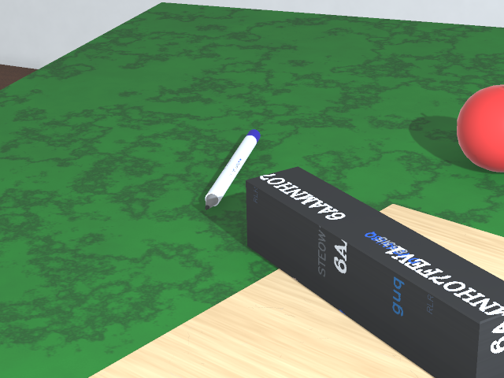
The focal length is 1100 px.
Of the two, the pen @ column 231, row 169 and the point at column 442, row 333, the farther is the pen @ column 231, row 169.
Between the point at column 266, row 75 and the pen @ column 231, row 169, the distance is 10.2in.
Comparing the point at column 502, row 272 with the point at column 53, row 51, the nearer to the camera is the point at column 502, row 272.
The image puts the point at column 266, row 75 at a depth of 41.2in.
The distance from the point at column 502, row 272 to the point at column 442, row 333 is 5.3in.
